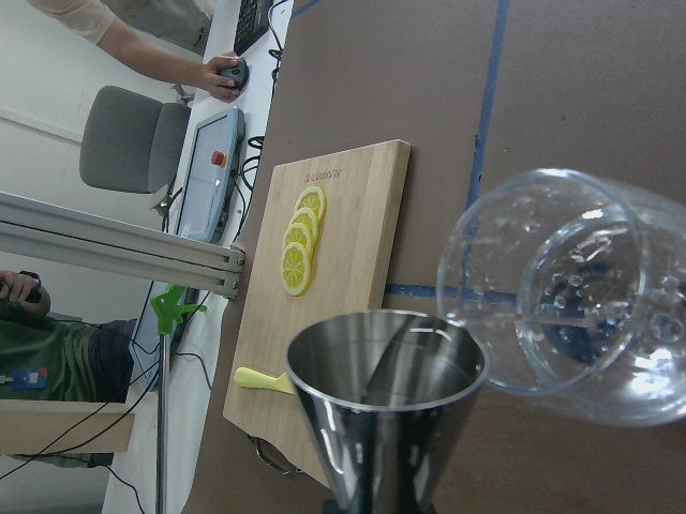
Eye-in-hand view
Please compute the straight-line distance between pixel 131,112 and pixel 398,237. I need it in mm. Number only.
1876
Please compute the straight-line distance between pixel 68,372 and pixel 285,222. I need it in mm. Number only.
1136
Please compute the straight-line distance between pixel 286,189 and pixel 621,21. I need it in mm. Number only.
390
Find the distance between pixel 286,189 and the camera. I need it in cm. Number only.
62.0
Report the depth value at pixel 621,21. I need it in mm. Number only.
342
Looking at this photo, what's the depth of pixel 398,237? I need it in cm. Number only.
46.9
